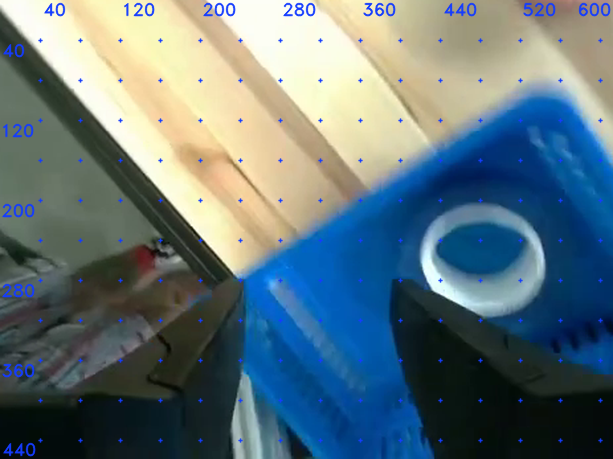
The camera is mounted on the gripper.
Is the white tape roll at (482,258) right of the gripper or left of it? right
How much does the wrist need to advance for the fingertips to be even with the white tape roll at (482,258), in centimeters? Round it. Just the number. 8
